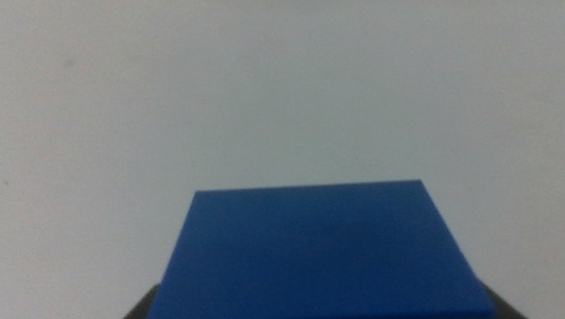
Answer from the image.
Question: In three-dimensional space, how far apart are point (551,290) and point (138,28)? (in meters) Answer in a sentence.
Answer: Taking depth into account, point (551,290) and point (138,28) are 0.201 m apart.

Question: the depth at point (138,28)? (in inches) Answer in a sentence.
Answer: In this image, the depth of point (138,28) is roughly 9.4 in.

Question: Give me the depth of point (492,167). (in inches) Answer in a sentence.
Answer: The estimated depth of point (492,167) from the camera is 9.4 in.

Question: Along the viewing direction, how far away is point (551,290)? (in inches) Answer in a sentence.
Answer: The z-distance from the camera to point (551,290) is 9.6 in.

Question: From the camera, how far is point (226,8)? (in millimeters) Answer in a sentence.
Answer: Point (226,8) sits 236 mm from the camera.

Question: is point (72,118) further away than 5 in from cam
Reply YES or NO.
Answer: YES

